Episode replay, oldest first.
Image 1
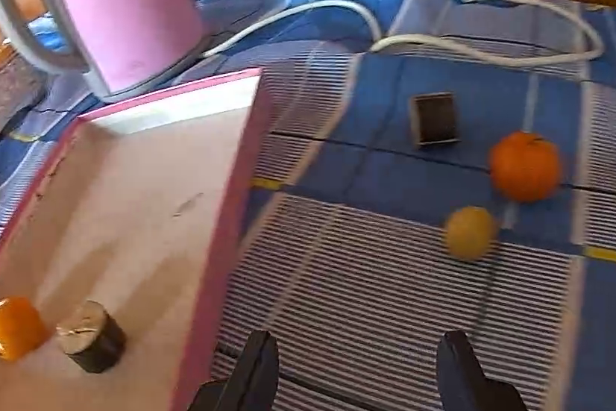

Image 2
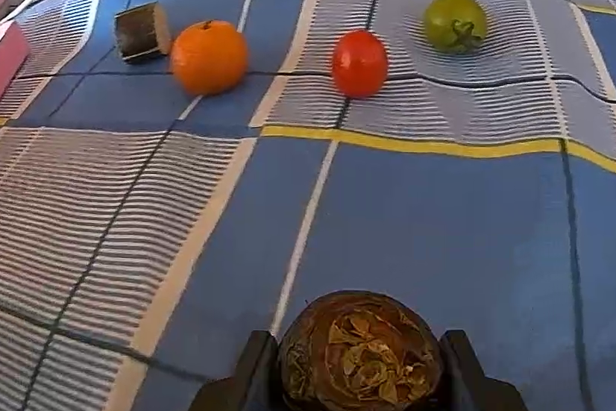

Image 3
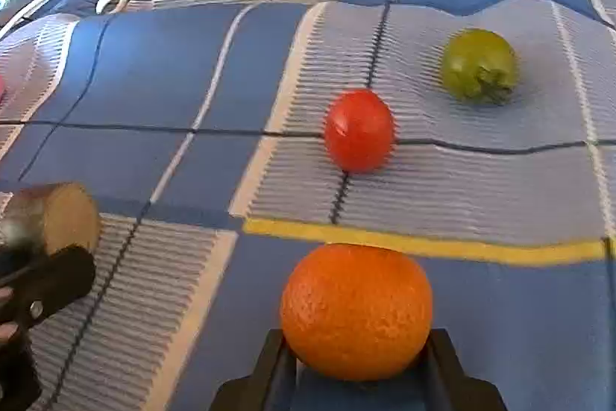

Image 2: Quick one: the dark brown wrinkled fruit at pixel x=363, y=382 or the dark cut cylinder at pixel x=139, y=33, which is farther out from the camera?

the dark cut cylinder

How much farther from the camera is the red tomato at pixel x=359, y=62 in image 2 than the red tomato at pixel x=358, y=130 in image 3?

3.4 cm

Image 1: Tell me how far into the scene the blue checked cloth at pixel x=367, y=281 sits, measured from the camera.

21.9 cm

